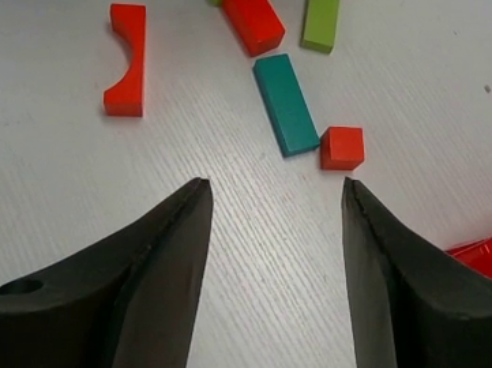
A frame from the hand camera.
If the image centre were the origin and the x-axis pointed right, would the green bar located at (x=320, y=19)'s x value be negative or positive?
positive

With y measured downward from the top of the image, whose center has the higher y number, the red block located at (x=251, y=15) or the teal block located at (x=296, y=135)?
the teal block

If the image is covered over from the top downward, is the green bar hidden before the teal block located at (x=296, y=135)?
yes

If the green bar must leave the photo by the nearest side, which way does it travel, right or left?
right

